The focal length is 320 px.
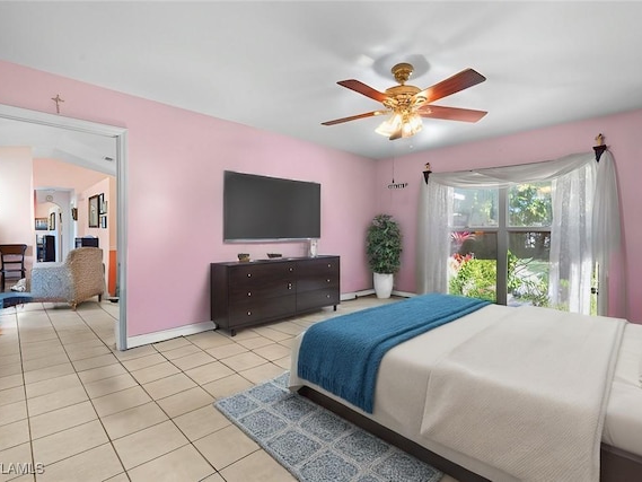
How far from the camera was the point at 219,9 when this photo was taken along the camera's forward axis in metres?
1.97

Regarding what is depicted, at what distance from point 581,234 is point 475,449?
3488mm

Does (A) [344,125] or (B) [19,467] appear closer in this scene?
(B) [19,467]

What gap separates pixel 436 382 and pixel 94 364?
2986 millimetres

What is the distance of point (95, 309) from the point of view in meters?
4.96

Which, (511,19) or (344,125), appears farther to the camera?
(344,125)

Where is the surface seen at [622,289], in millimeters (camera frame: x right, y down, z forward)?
(3313, 532, 3492)

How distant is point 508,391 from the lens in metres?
1.39

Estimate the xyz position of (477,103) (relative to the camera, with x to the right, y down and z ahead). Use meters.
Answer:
(1.61, -1.41, 3.29)

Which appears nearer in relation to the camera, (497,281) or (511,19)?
(511,19)

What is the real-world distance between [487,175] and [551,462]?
3.99 m

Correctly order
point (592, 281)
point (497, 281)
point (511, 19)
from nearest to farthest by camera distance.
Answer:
point (511, 19), point (592, 281), point (497, 281)

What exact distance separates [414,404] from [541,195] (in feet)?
12.6

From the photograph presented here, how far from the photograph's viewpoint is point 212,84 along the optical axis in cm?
297

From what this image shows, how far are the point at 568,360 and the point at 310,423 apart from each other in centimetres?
149

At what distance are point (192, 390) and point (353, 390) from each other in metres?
1.33

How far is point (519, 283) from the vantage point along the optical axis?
14.6 ft

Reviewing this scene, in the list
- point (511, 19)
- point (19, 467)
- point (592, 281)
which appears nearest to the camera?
point (19, 467)

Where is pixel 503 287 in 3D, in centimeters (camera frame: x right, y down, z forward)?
(260, 66, 455)

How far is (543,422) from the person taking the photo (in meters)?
1.27

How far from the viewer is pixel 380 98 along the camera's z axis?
2452mm

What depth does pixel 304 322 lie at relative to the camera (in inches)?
166

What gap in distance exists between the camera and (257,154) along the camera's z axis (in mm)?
4287
